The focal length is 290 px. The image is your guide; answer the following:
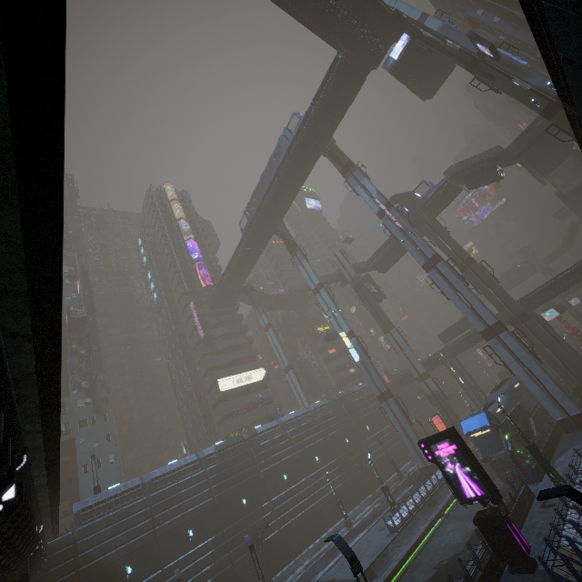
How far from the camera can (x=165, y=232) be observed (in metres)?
71.2

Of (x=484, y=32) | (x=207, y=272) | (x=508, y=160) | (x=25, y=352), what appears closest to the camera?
(x=25, y=352)

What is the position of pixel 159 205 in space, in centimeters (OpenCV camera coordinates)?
(-3285, -2126, 7275)

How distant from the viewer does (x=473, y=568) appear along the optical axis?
1560 centimetres

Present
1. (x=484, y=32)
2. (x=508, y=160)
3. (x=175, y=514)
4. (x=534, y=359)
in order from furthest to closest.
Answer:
(x=484, y=32) > (x=508, y=160) > (x=175, y=514) > (x=534, y=359)

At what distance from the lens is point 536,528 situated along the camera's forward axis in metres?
15.3

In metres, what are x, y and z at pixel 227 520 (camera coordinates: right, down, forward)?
(-6.75, 24.52, 31.08)

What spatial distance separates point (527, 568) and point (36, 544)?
23029 millimetres

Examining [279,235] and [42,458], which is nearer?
[42,458]

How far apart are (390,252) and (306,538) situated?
4210 cm

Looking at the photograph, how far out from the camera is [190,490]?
3097cm

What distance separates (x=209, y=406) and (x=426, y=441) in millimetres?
45579

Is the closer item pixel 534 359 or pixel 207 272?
pixel 534 359

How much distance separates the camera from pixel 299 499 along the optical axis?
117 feet

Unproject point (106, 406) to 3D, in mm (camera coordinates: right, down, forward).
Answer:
(-28061, 17668, 44344)

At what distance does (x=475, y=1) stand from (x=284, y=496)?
7102 centimetres

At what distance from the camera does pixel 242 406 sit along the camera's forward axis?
52.2 meters

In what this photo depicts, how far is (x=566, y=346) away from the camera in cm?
3841

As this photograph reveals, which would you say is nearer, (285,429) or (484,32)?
(285,429)

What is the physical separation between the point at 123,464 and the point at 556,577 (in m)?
71.7

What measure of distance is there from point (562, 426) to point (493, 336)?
8.58 meters

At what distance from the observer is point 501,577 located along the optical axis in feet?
43.8

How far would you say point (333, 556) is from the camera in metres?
26.5
